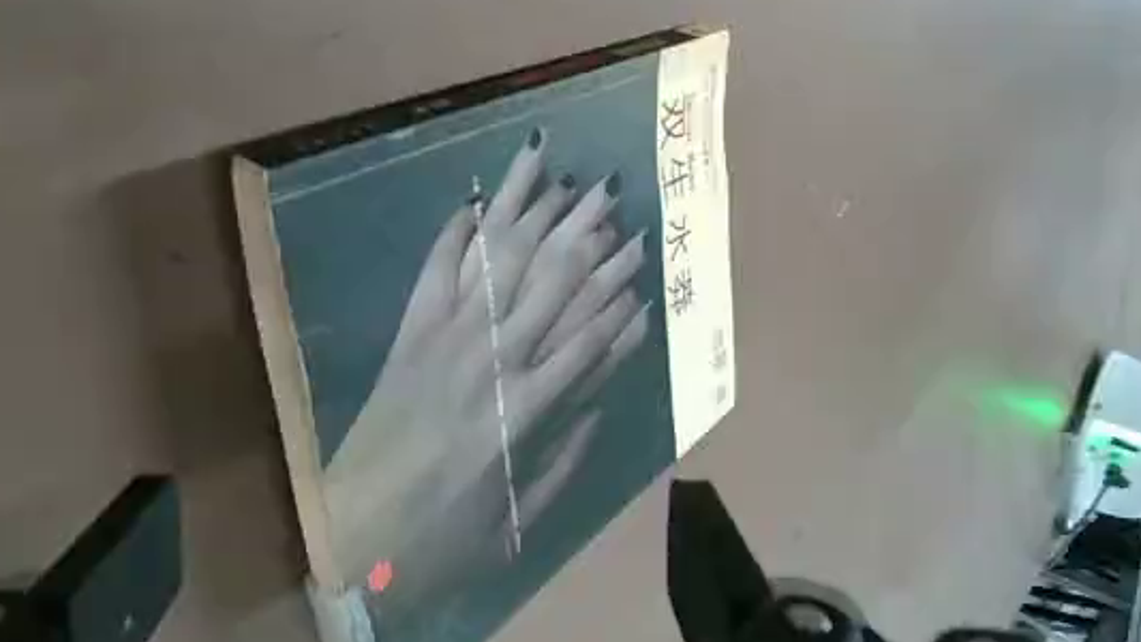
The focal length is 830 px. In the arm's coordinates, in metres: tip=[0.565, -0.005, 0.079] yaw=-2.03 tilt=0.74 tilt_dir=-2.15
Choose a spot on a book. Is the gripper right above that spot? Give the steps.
Book: pixel (491, 262)
Where the gripper would land: (293, 406)
Error right in the picture: about 0.067 m
Error up in the picture: about 0.022 m
Picture right, in the arm's axes = (cos(yaw), sin(yaw)) = (cos(-2.03), sin(-2.03)) = (-0.443, -0.896)
Picture up, in the arm's axes = (-sin(yaw), cos(yaw)) = (0.896, -0.443)
Move = error right * picture right + error up * picture up = 0.067 * (-0.443, -0.896) + 0.022 * (0.896, -0.443) = (-0.010, -0.070) m
New position = tip + move = (0.565, -0.005) + (-0.010, -0.070) = (0.555, -0.075) m
Length of the move = sqrt((-0.010)^2 + (-0.070)^2) = 0.071 m
Lined up (within 0.02 m)? 0.071 >= 0.02, so no
